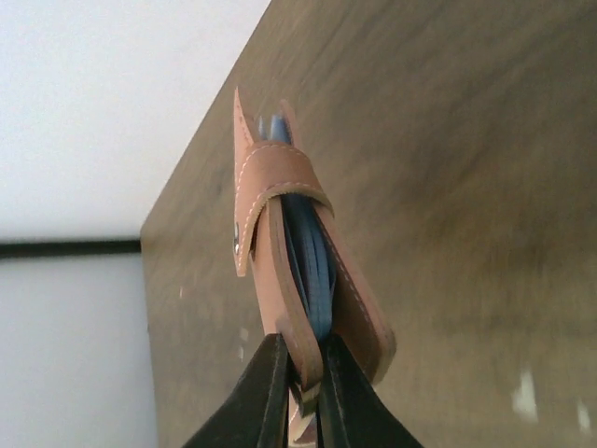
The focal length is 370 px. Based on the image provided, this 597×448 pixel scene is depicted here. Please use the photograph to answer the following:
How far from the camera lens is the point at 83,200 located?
20.99 inches

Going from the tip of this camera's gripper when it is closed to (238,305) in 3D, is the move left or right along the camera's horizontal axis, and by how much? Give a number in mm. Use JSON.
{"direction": "left", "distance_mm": 54}

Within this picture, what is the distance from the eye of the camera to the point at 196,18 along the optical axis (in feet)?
0.939

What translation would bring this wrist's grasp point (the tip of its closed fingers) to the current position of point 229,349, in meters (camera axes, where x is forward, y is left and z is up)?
(0.252, 0.066, -0.086)

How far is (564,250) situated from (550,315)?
23 mm

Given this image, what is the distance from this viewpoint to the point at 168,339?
0.527 metres

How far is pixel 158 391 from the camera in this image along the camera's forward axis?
57.6 centimetres

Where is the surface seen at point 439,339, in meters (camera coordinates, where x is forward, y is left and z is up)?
(0.160, -0.063, -0.051)

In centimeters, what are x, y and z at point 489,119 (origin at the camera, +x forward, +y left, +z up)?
(14.2, -7.6, 4.1)

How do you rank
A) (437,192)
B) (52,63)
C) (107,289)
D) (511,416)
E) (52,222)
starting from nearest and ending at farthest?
(511,416) < (437,192) < (52,63) < (52,222) < (107,289)

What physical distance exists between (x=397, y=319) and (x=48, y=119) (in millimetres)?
376

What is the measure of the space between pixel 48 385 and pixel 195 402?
12.85 inches

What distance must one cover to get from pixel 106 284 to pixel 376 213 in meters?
0.647

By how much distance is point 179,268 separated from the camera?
47.9 centimetres

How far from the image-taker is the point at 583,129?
0.117 meters

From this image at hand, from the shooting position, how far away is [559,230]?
0.122 meters

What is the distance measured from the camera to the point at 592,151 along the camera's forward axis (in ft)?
0.376

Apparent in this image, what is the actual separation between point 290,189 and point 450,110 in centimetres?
10.1

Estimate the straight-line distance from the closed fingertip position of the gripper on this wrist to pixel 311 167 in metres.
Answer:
0.051

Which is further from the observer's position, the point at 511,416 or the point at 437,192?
the point at 437,192

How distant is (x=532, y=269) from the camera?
12.9cm

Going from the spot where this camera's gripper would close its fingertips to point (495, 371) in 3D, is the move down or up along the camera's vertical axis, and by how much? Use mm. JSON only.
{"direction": "down", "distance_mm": 23}

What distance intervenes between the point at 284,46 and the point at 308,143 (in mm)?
81

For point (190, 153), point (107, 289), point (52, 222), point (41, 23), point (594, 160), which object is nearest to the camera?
point (594, 160)

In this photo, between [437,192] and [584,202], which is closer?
[584,202]

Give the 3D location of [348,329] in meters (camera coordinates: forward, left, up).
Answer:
(0.087, -0.012, -0.025)

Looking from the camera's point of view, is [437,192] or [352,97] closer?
[437,192]
